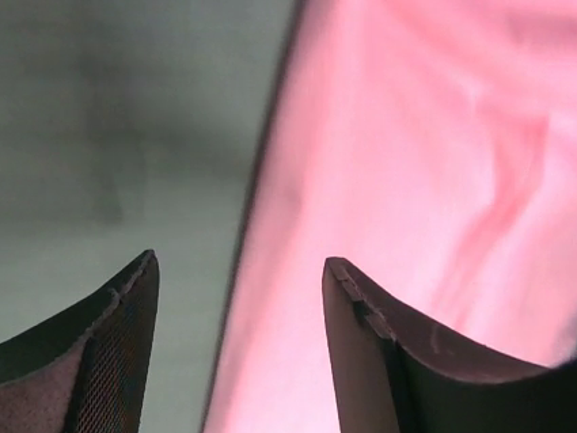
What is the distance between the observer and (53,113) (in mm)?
134

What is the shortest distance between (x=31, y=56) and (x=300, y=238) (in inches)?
4.13

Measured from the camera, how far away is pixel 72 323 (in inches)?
3.59

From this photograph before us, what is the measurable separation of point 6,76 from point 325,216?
11.1 centimetres

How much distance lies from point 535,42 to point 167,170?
13.7 centimetres

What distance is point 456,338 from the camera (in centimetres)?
9.0

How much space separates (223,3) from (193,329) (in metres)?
0.112

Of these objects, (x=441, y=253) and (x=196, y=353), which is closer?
(x=196, y=353)

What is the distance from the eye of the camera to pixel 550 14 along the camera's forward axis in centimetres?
18.8

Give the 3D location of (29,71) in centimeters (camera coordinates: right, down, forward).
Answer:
(-6.4, -3.6, 12.7)

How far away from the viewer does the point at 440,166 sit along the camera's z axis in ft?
0.665

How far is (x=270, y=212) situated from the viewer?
180 millimetres

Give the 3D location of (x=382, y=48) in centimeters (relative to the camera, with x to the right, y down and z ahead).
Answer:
(2.9, -5.3, 16.7)

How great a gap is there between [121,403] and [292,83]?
0.101 meters

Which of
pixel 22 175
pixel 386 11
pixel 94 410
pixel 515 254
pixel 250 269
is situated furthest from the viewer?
pixel 515 254

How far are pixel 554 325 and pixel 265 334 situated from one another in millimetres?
179

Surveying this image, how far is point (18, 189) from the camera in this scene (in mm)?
140

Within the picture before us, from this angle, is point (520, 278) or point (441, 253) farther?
point (520, 278)

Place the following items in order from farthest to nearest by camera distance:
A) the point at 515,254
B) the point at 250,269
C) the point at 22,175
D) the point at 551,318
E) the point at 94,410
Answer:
the point at 551,318, the point at 515,254, the point at 250,269, the point at 22,175, the point at 94,410

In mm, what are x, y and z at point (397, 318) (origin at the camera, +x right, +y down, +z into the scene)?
(19, 18, 98)

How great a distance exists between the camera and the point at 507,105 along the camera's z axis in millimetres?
201

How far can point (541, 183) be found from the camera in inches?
9.18

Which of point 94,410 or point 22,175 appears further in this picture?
point 22,175
